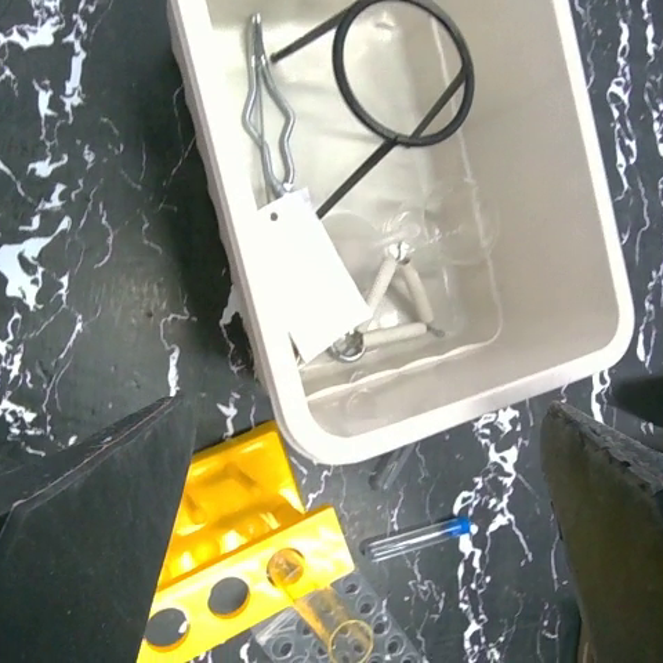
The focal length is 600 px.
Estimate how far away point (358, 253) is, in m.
0.430
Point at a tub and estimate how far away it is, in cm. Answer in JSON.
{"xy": [584, 263], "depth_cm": 35.2}
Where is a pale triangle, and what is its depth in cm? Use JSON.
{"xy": [401, 311], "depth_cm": 44.2}
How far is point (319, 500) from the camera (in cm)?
41.6
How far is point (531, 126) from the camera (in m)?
0.364
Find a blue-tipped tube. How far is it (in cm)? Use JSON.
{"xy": [421, 536], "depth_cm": 44.1}
